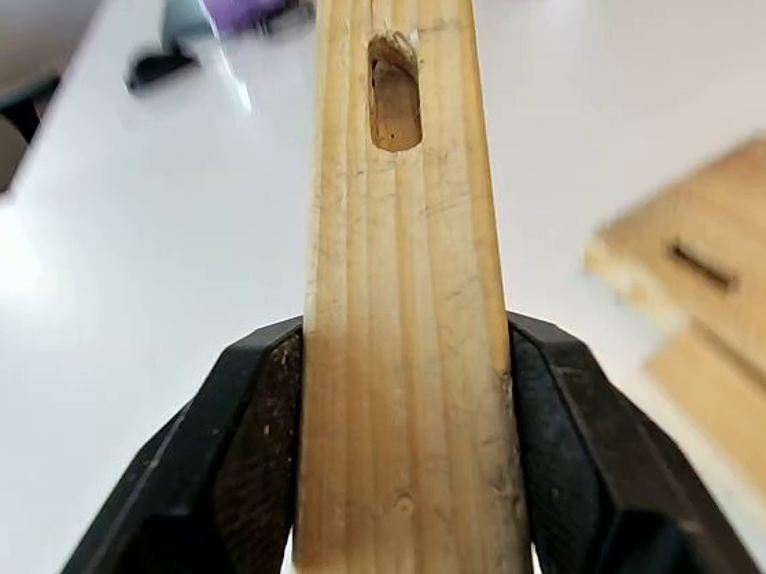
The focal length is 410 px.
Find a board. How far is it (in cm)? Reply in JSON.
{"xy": [411, 511], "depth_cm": 7.2}
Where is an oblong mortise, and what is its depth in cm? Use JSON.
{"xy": [396, 99], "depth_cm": 11.2}
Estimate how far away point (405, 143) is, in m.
0.11
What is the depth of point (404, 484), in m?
0.07
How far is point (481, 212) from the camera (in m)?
0.09
